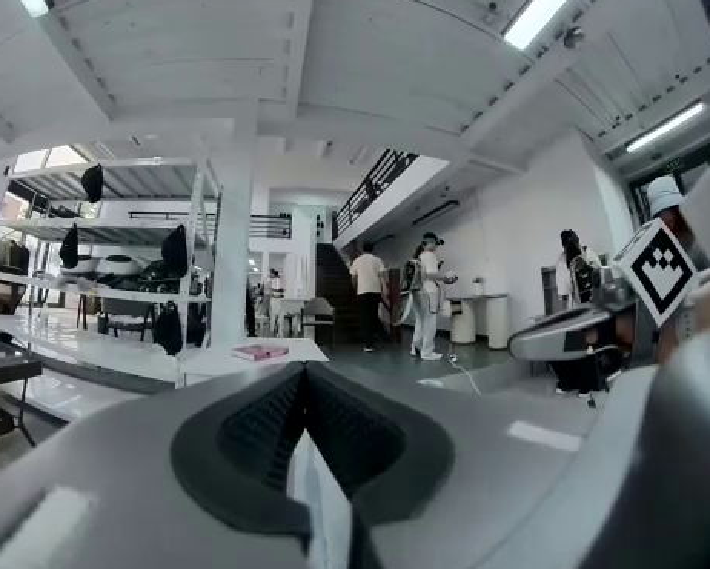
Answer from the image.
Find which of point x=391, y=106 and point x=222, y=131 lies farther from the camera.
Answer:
point x=391, y=106
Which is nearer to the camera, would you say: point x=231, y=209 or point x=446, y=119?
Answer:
point x=231, y=209
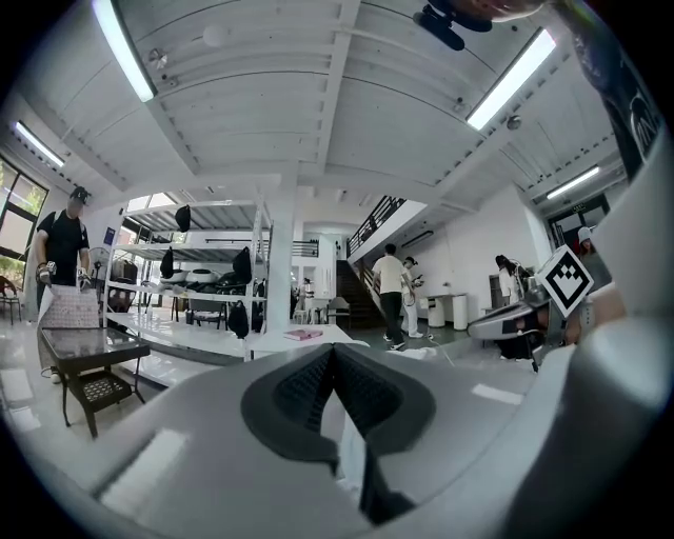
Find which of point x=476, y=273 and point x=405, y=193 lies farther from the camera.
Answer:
point x=476, y=273
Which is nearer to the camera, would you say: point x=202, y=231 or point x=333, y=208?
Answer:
point x=202, y=231
